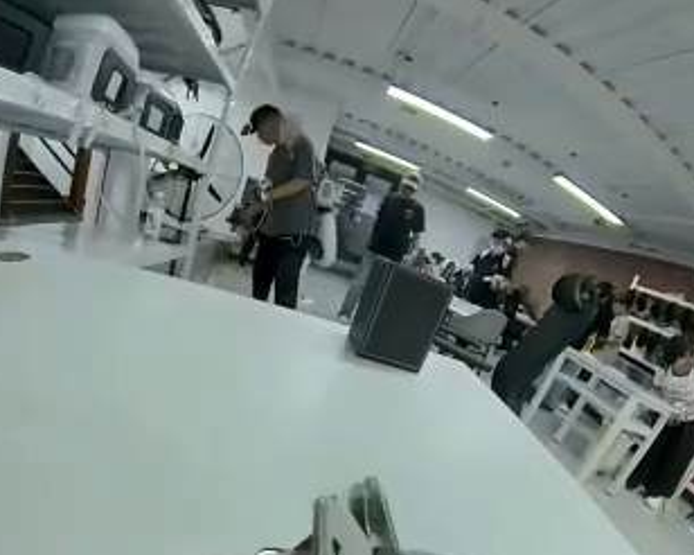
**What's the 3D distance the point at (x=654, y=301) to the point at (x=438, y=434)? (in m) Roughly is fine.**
4.8

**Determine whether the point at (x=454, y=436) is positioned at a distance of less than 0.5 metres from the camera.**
Yes

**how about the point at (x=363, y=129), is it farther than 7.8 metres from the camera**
No

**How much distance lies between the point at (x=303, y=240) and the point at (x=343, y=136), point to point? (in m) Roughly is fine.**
3.4

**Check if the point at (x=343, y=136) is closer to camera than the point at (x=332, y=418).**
No

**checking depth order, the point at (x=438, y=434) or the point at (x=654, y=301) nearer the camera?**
point at (x=438, y=434)

